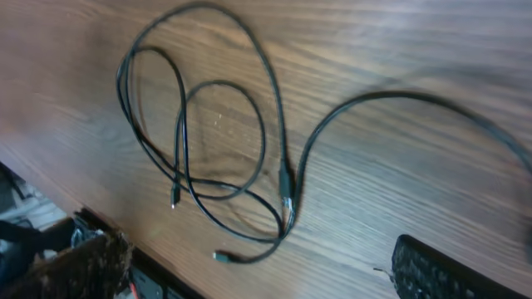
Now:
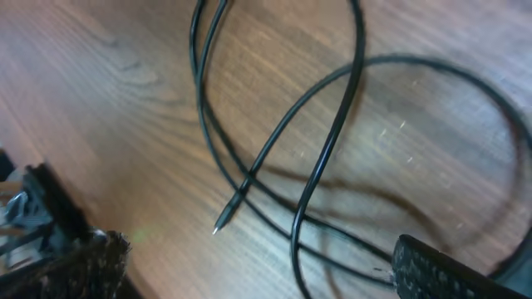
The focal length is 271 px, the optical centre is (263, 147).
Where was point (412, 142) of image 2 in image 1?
[227, 123]
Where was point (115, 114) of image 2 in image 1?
[106, 161]
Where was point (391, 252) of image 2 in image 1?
[242, 185]
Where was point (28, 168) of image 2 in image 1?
[75, 213]
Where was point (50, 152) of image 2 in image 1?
[84, 199]
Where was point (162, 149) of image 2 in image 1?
[135, 171]
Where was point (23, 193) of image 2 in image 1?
[78, 230]
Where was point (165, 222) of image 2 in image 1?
[154, 214]
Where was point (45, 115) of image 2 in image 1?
[72, 176]
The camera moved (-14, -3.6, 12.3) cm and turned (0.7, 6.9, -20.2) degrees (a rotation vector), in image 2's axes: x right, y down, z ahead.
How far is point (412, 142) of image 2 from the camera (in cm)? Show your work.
Same point in image 1: (227, 123)
Lens distortion: small
Corrected for the turn = (227, 123) rotated by (-0.7, -6.9, 20.2) degrees = (204, 109)
Shift in x = 204 - 412 = -208 px
Pixels from centre = 204 - 263 = -59 px
Depth = (focal length * move right - pixels from centre * move ahead) / shift = (271 * (-14) - (-59) * 12.3) / (-208) = (-3794 - (-725.7)) / (-208) = -3068.3 / (-208) = 14.8 cm
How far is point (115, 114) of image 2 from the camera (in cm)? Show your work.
Same point in image 1: (106, 161)
Lens distortion: small
Corrected for the turn = (106, 161) rotated by (-0.7, -6.9, 20.2) degrees = (64, 100)
Shift in x = 64 - 115 = -51 px
Pixels from centre = 64 - 263 = -199 px
Depth = (focal length * move right - pixels from centre * move ahead) / shift = (271 * (-14) - (-199) * 12.3) / (-51) = (-3794 - (-2447.7)) / (-51) = -1346.3 / (-51) = 26.4 cm
